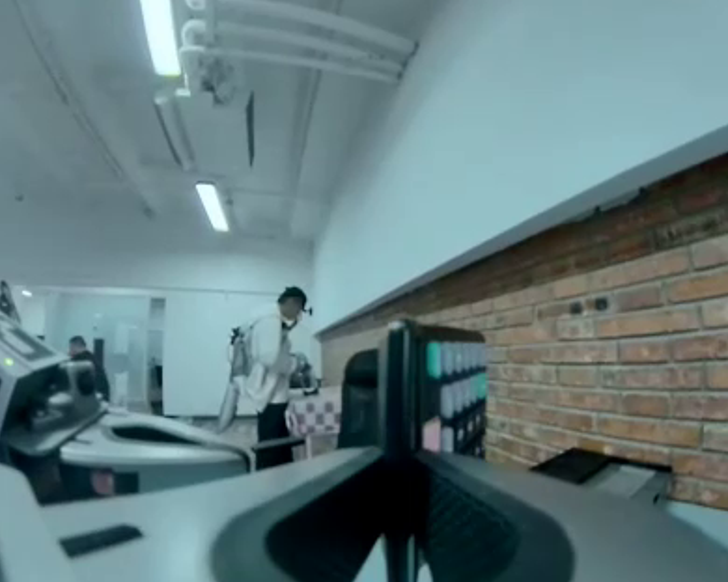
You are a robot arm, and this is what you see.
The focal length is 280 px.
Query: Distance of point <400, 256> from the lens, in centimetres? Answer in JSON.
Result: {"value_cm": 129.9}
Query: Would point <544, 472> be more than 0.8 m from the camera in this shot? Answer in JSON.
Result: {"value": false}
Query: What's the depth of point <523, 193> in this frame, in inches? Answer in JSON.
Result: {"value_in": 23.9}
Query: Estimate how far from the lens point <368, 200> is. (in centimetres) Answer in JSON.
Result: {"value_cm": 186.2}
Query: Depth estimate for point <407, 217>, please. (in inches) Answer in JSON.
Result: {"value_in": 49.3}
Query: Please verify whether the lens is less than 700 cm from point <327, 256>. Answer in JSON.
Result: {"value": true}
